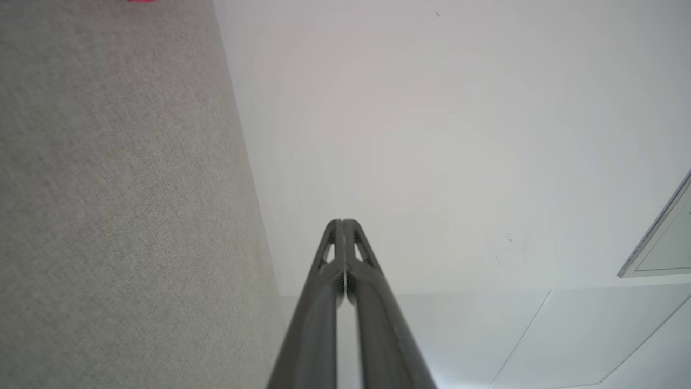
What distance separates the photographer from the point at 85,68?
0.484 ft

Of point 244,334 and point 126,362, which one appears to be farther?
point 244,334

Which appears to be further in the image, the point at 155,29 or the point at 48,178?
the point at 155,29

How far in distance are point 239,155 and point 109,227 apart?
0.738ft

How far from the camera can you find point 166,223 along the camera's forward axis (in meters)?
0.21

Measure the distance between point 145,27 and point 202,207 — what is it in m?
0.15

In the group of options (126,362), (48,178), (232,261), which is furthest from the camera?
(232,261)

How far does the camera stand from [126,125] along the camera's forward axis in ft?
0.58

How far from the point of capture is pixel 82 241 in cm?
14.5

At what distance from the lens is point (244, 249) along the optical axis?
36.8cm

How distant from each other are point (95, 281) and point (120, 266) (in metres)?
0.02

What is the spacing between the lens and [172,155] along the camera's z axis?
0.22 meters

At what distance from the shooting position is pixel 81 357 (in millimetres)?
144

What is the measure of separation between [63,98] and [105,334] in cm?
14.1

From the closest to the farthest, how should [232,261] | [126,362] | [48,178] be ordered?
[48,178] < [126,362] < [232,261]

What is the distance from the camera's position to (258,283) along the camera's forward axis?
423 millimetres

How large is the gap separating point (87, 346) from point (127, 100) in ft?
0.50

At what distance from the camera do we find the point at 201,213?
10.25 inches

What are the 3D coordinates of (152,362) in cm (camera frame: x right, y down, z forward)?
(-14.2, 13.3, 19.5)

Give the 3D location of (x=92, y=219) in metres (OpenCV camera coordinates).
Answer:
(-0.145, 0.019, 0.151)

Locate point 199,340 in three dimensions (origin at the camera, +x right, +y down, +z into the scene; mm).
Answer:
(-136, 147, 251)

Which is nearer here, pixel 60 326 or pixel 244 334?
pixel 60 326

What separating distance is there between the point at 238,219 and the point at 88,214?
0.21m
